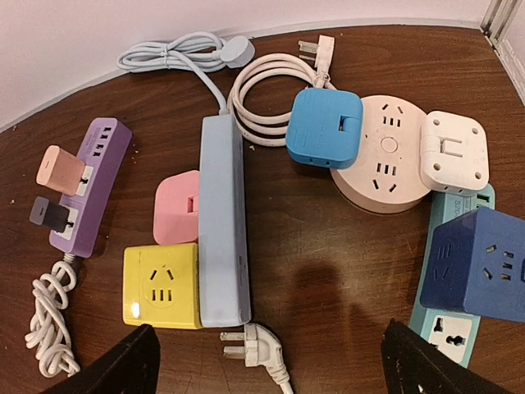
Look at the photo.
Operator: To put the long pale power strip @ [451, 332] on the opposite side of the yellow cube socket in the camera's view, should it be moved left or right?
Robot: Left
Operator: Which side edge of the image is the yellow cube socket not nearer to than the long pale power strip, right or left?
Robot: Right
